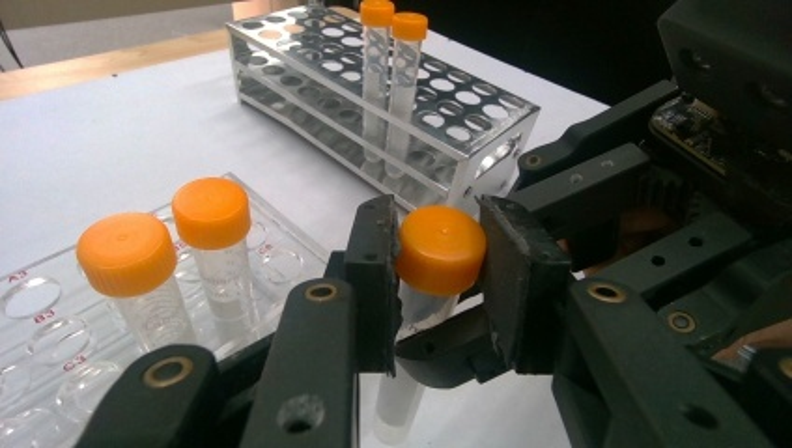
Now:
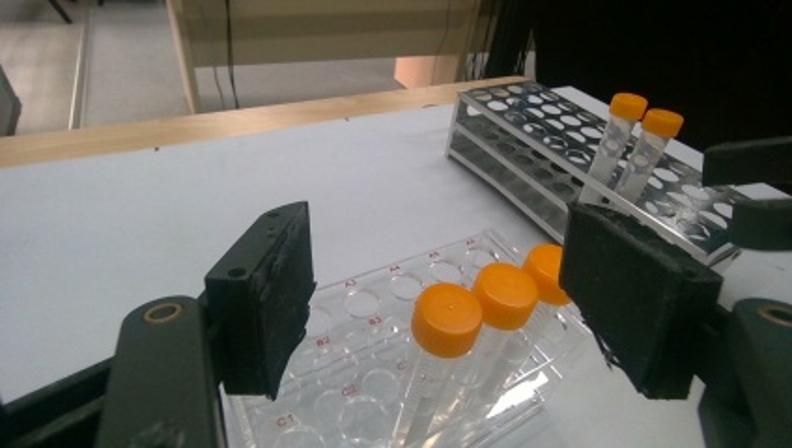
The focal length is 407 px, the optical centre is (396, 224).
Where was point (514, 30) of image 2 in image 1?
out of view
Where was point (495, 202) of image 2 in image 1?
[294, 144]
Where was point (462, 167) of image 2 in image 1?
[256, 111]
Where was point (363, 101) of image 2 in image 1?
[145, 53]
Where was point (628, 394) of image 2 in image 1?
hidden
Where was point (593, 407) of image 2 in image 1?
hidden
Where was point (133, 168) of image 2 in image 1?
out of view
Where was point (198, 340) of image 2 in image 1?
on the gripper
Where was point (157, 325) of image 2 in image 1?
on the gripper
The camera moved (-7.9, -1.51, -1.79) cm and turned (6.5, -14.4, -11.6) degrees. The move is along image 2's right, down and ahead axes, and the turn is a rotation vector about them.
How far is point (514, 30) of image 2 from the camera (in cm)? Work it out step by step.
Match in image 1: out of view, so can't triangulate
Estimated depth ≈ 147.3 cm
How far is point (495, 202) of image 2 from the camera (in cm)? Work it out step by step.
Match in image 1: (294, 144)
Lens distortion: small
Corrected for the turn = (294, 144) rotated by (-6.5, 14.4, 11.6) degrees = (411, 185)
Shift in x = 411 - 495 = -84 px
Pixels from centre = 411 - 396 = 15 px
Depth = (focal length · move right - pixels from centre · move ahead) / shift = (407 · (-7.9) - 15 · (-1.79)) / (-84) = (-3215.3 - (-26.85)) / (-84) = -3188.45 / (-84) = 38.0 cm
